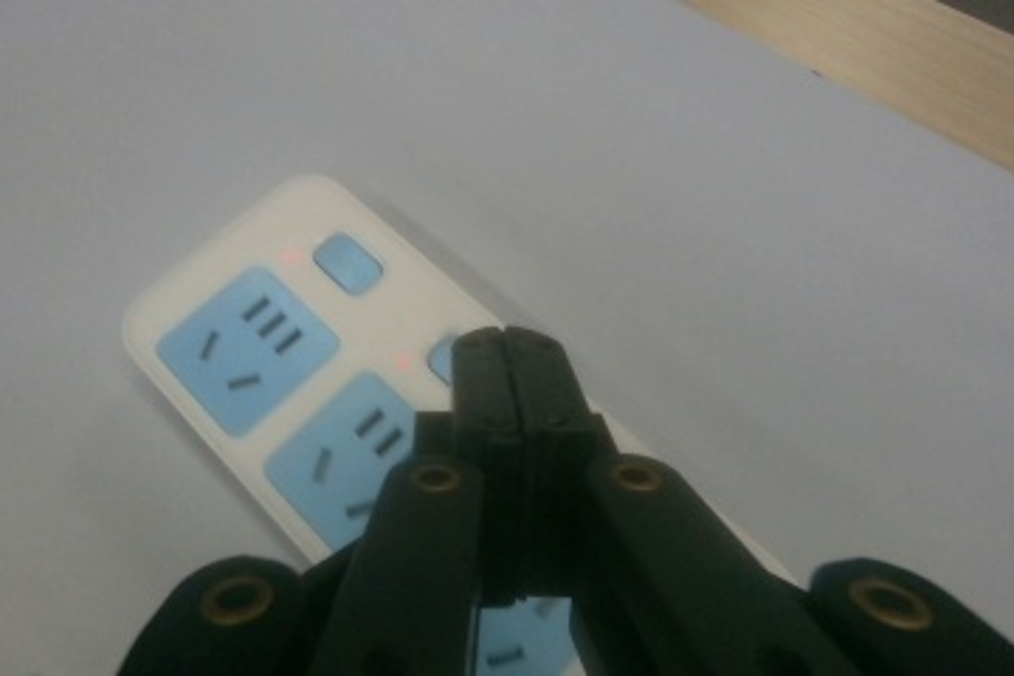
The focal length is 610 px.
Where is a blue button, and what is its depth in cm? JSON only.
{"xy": [345, 260], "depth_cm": 16.0}
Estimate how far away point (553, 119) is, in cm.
21.5
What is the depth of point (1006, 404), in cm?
17.7
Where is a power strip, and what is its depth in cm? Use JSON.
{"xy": [291, 330], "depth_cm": 15.2}
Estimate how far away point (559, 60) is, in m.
0.226
